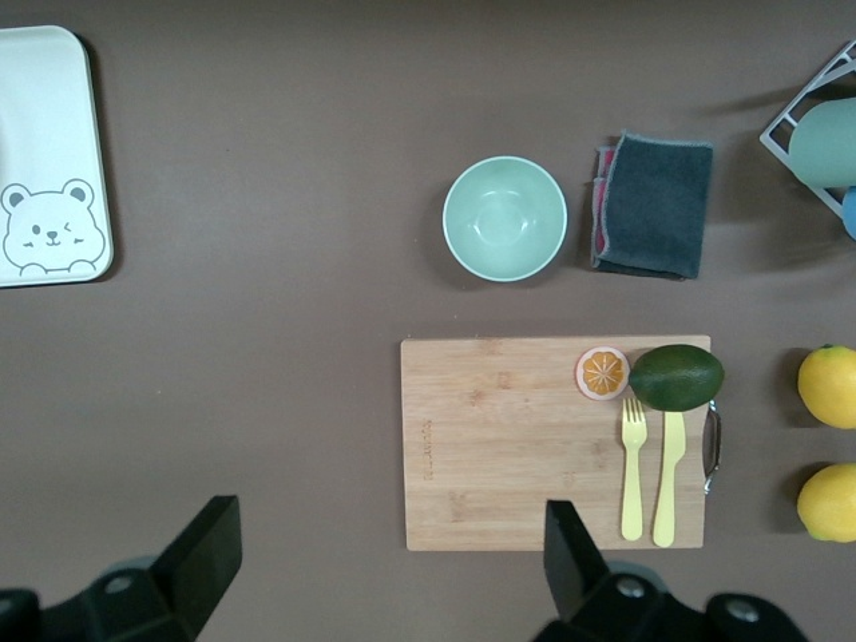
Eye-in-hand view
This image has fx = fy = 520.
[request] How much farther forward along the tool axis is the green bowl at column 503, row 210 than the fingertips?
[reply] 39.1 centimetres
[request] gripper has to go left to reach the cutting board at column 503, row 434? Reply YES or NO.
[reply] NO
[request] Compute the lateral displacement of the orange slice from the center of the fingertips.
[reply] Right by 19.5 centimetres
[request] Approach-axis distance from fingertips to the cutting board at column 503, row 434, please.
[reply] 38.7 centimetres
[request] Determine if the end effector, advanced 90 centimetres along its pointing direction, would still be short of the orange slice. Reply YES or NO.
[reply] NO
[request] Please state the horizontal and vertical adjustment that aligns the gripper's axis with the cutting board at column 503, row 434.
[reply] Right by 9.3 centimetres, down by 10.6 centimetres
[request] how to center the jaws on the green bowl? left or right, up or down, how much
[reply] Right by 8.9 centimetres, up by 13.3 centimetres
